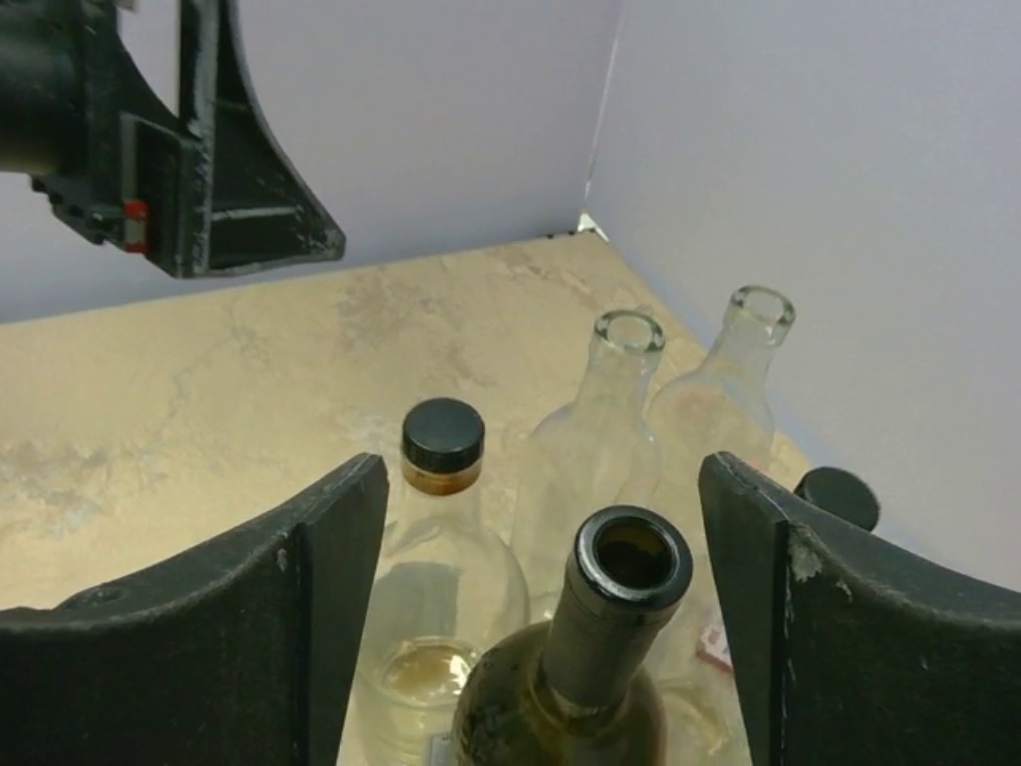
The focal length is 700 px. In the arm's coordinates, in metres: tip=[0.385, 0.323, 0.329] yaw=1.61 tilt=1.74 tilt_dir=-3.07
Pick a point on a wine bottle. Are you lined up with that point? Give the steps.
Wine bottle: at (608, 631)
Going straight down, the gripper lands at: (501, 682)
Offset right in the picture ≈ 0.020 m
Offset up in the picture ≈ -0.015 m, after correcting for the viewing angle (in raw pixels, the point is above the landing spot)
Picture right, in the arm's axes = (cos(yaw), sin(yaw)) = (cos(1.61), sin(1.61)) = (-0.039, 0.999)
Picture up, in the arm's axes = (-sin(yaw), cos(yaw)) = (-0.999, -0.039)
Move = offset right × picture right + offset up × picture up = 0.020 × (-0.039, 0.999) + (-0.015) × (-0.999, -0.039) = (0.014, 0.021) m
New position = tip + move = (0.385, 0.323) + (0.014, 0.021) = (0.399, 0.344) m
Distance to move = √(0.014² + 0.021²) = 0.025 m
Lined up (within 0.02 m)? 0.025 ≥ 0.02, so no
